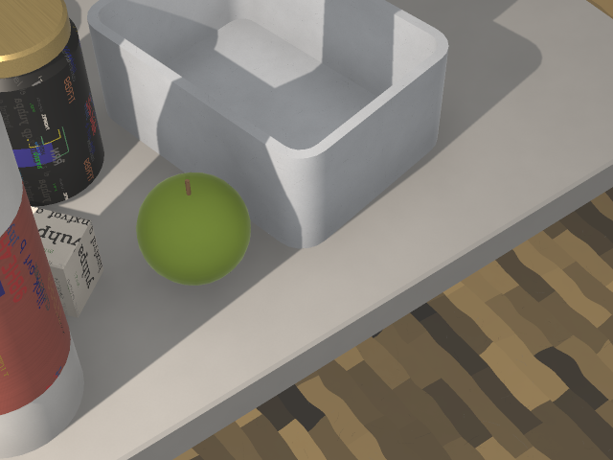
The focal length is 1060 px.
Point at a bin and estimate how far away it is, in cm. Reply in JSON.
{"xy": [281, 92], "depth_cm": 69.0}
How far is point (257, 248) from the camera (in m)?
0.611
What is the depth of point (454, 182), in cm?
64.2
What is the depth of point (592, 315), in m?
1.443
